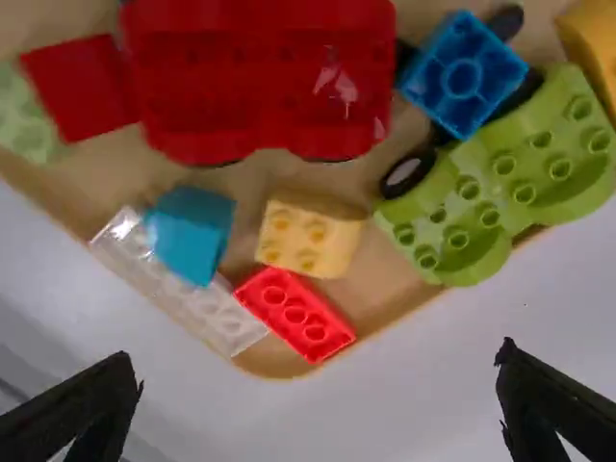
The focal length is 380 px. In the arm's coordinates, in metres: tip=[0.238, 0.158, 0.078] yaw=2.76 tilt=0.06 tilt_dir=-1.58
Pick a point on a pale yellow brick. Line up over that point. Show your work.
Pale yellow brick: pixel (307, 239)
Spot straight below the gripper: (321, 237)
Error right in the image ≈ -0.006 m
Error up in the image ≈ -0.001 m
Image right, in the arm's axes = (cos(yaw), sin(yaw)) = (cos(2.76), sin(2.76)) = (-0.928, 0.372)
Image up, in the arm's axes = (-sin(yaw), cos(yaw)) = (-0.372, -0.928)
Move = error right * image right + error up * image up = -0.006 * (-0.928, 0.372) + (-0.001) * (-0.372, -0.928) = (0.006, -0.001) m
Goal = tip + move = (0.238, 0.158) + (0.006, -0.001) = (0.244, 0.157) m
Length of the move = sqrt(0.006^2 + (-0.001)^2) = 0.006 m
Lined up to begin with (within 0.02 m)? 0.006 < 0.02, so yes
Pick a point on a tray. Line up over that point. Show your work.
Tray: pixel (380, 288)
Spot straight below the gripper: (321, 237)
Error right in the image ≈ 0.033 m
Error up in the image ≈ -0.041 m
Image right, in the arm's axes = (cos(yaw), sin(yaw)) = (cos(2.76), sin(2.76)) = (-0.928, 0.372)
Image up, in the arm's axes = (-sin(yaw), cos(yaw)) = (-0.372, -0.928)
Move = error right * image right + error up * image up = 0.033 * (-0.928, 0.372) + (-0.041) * (-0.372, -0.928) = (-0.015, 0.050) m
Goal = tip + move = (0.238, 0.158) + (-0.015, 0.050) = (0.223, 0.208) m
Length of the move = sqrt((-0.015)^2 + 0.050^2) = 0.052 m
Lined up to begin with (within 0.02 m)? 0.052 >= 0.02, so no
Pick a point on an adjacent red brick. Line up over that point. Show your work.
Adjacent red brick: pixel (294, 314)
Spot straight below the gripper: (321, 237)
Error right in the image ≈ -0.014 m
Error up in the image ≈ -0.050 m
Image right, in the arm's axes = (cos(yaw), sin(yaw)) = (cos(2.76), sin(2.76)) = (-0.928, 0.372)
Image up, in the arm's axes = (-sin(yaw), cos(yaw)) = (-0.372, -0.928)
Move = error right * image right + error up * image up = -0.014 * (-0.928, 0.372) + (-0.050) * (-0.372, -0.928) = (0.032, 0.041) m
Goal = tip + move = (0.238, 0.158) + (0.032, 0.041) = (0.270, 0.199) m
Length of the move = sqrt(0.032^2 + 0.041^2) = 0.052 m
Lined up to begin with (within 0.02 m)? 0.052 >= 0.02, so no
